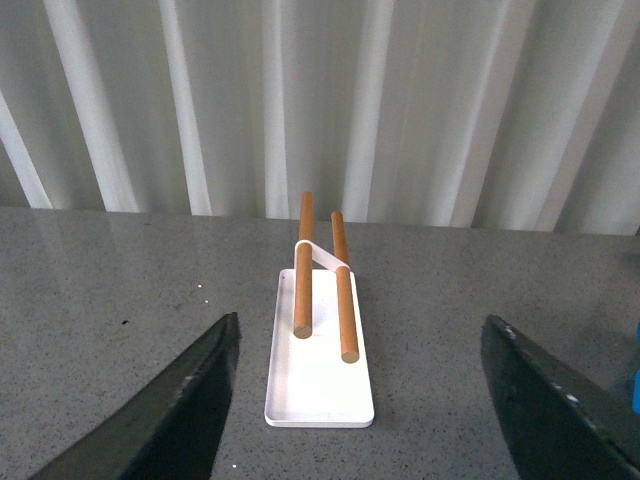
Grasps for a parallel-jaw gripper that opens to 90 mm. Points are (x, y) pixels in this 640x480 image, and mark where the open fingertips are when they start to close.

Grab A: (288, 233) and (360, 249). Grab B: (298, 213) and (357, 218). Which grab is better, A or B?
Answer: A

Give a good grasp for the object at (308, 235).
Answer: [[284, 246], [362, 250]]

